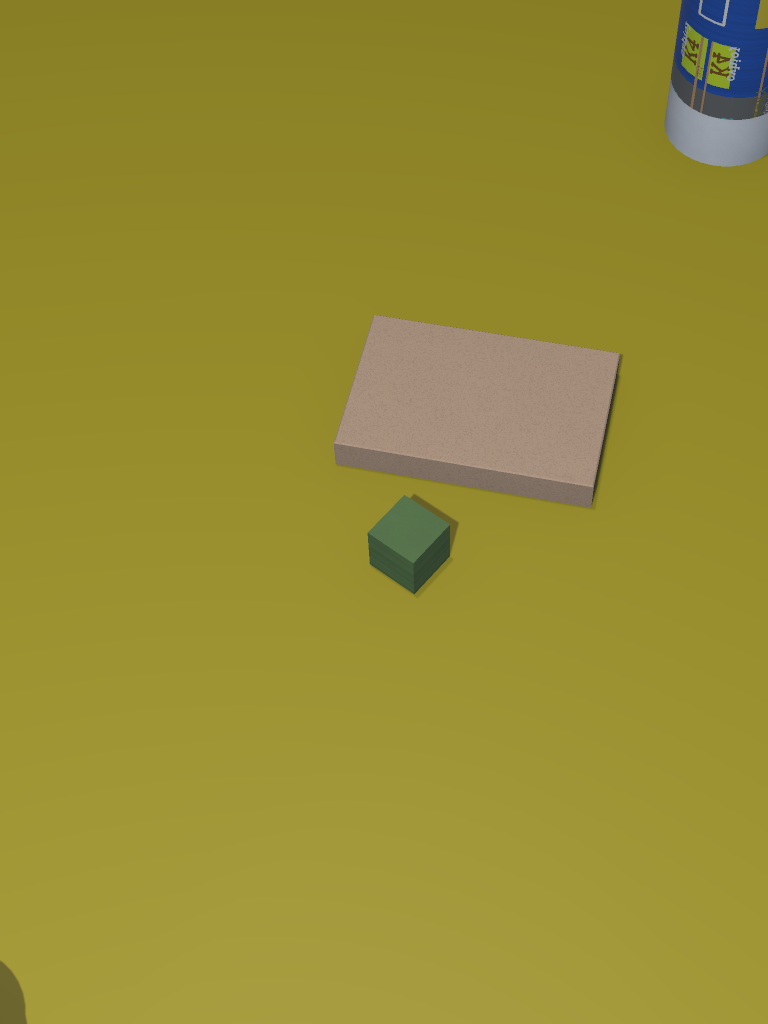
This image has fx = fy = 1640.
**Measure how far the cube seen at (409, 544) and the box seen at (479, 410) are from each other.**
Approximately 10.6 centimetres.

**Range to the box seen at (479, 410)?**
Around 94.0 centimetres.

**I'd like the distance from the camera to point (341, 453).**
I'd say 93.7 centimetres.

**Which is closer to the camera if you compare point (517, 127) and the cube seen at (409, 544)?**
That would be the cube seen at (409, 544).

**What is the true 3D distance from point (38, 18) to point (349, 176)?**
Just about 28.1 centimetres.

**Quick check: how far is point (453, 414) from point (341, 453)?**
Looks like 6.8 centimetres.

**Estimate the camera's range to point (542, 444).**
Close to 92.5 centimetres.

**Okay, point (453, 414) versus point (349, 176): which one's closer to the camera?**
Point (453, 414) is nearer.

